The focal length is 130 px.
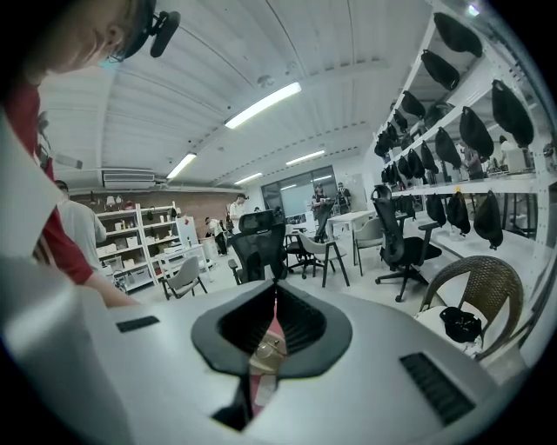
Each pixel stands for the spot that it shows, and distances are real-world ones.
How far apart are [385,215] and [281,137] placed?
2928 mm

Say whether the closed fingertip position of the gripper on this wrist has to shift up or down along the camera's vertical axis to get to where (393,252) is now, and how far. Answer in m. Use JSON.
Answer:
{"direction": "down", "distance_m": 0.291}

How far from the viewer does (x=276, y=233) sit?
120.4cm

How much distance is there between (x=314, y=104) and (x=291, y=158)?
207.4 cm

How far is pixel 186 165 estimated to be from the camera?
3.03 meters

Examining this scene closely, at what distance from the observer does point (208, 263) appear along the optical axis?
119.25 inches

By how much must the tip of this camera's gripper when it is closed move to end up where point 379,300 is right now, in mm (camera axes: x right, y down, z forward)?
(1058, 819, 933)

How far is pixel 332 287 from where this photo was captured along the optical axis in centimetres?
151.8

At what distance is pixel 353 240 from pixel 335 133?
286.6cm

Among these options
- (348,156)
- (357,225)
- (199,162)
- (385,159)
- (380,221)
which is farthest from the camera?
(348,156)

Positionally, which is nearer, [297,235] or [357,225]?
[297,235]

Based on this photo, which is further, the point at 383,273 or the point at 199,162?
the point at 199,162

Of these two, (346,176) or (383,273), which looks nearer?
(383,273)

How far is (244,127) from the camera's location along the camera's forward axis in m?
2.29

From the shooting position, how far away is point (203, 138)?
2.24 m

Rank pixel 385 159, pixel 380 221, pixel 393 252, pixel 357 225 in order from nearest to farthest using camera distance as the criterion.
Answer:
pixel 393 252 → pixel 380 221 → pixel 385 159 → pixel 357 225

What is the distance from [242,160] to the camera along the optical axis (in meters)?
3.78

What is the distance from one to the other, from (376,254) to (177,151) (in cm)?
458.7

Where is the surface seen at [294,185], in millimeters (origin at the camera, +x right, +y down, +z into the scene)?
(555, -1117, 4496)

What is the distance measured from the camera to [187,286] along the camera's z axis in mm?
1373

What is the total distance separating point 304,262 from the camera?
216.5cm

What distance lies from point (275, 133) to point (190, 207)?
361.1 cm

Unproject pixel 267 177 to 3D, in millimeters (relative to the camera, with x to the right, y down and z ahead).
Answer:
(-412, -1475, 4740)

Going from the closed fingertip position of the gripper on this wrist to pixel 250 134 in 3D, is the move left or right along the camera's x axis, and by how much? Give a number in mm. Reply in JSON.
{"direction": "left", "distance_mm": 622}

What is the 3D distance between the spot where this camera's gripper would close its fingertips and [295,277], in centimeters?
209.8

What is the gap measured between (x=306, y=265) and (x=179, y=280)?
1.80m

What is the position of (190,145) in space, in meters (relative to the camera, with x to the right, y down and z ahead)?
(-1.907, -1.550, 2.303)
